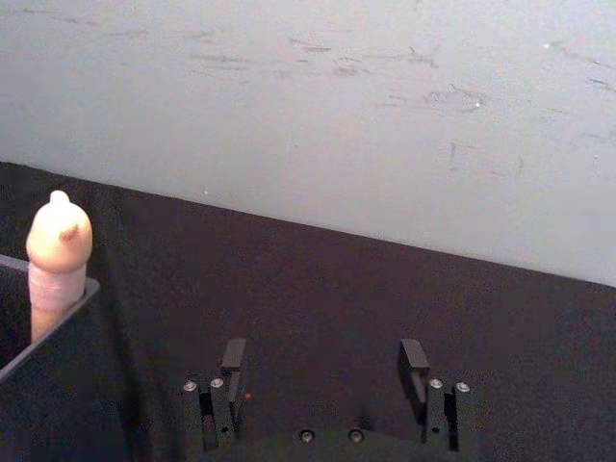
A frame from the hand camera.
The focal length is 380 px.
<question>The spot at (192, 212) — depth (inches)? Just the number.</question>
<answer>16.3</answer>
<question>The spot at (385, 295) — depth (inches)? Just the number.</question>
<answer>12.9</answer>
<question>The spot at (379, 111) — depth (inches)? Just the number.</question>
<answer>13.7</answer>
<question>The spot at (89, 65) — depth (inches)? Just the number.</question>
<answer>15.3</answer>
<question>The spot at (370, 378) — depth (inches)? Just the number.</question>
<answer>10.2</answer>
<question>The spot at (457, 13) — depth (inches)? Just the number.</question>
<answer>11.8</answer>
